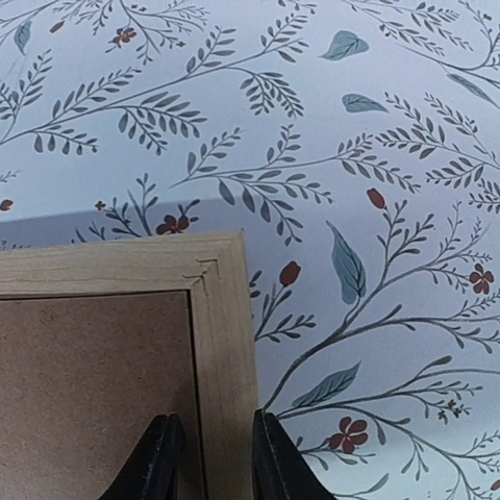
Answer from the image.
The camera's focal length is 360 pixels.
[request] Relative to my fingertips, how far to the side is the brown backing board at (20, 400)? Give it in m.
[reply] left by 0.065
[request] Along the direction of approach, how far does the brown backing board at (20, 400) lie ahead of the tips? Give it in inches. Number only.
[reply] 0.3
